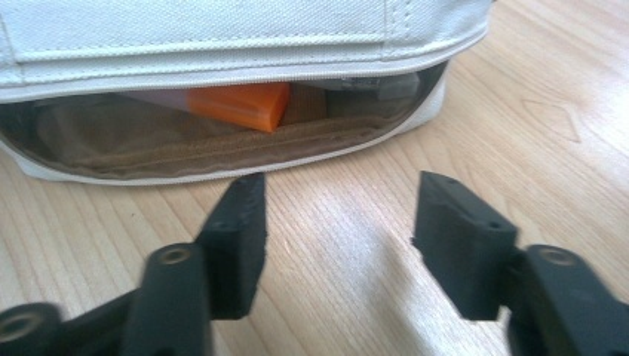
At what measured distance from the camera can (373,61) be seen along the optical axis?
0.112 m

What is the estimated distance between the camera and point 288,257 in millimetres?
130

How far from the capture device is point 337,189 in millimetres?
142

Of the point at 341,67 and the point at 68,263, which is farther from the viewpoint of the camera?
the point at 68,263

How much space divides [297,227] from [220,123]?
0.200 ft

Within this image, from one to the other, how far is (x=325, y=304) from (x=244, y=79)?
87 mm

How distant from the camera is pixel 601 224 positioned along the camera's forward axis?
0.132 m

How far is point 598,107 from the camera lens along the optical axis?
6.15 inches

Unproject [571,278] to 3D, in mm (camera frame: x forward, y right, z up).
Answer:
(60, 48, -19)

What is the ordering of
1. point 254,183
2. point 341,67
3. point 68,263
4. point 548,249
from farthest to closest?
point 68,263, point 341,67, point 254,183, point 548,249

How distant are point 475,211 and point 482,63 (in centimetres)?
12.9

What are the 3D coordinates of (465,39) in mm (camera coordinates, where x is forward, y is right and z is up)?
(119, 56, 51)

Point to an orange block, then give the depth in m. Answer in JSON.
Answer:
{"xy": [239, 104], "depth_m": 0.139}

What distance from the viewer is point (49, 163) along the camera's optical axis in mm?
140

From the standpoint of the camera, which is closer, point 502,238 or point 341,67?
point 502,238

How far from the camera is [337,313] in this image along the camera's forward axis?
0.121m

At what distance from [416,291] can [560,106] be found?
0.119 metres

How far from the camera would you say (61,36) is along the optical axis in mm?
100
